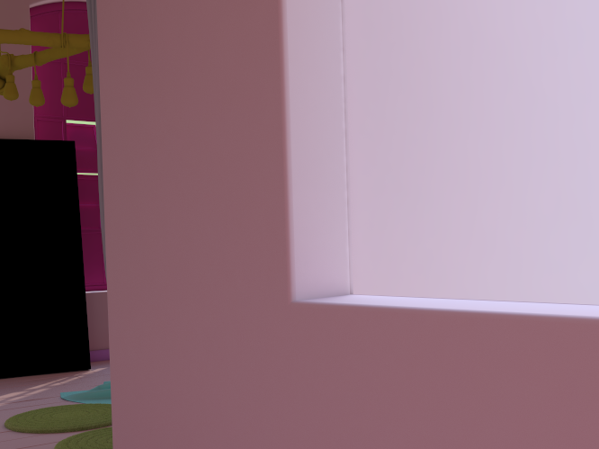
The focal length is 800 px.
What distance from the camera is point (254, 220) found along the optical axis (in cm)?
256

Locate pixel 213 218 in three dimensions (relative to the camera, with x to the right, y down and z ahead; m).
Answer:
(-0.30, -0.02, 2.78)

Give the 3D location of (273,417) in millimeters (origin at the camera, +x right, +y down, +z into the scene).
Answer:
(-81, 605, 2483)

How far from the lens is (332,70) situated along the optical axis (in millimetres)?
2534

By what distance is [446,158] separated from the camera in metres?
2.93

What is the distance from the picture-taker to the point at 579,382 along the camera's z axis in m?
1.58

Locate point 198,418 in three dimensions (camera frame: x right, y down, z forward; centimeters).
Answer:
(-37, 71, 288)

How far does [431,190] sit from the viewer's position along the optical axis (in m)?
2.88

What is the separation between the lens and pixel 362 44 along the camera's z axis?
8.89 ft

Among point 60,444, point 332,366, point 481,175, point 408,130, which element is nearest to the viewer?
point 332,366

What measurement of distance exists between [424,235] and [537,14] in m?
1.12

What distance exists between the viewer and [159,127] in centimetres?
310

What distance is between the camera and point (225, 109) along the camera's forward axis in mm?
2702

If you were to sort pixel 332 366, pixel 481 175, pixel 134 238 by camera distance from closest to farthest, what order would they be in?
pixel 332 366, pixel 481 175, pixel 134 238

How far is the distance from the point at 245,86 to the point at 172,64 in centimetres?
53

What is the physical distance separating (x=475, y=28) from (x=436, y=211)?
74cm

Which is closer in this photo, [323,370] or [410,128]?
[323,370]

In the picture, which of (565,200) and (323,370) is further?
(565,200)

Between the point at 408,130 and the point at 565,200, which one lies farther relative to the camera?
the point at 565,200

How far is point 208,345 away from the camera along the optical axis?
2.82 metres

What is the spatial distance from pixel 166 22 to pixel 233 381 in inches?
53.3

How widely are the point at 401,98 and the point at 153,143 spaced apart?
994 mm

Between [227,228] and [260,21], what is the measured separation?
68cm
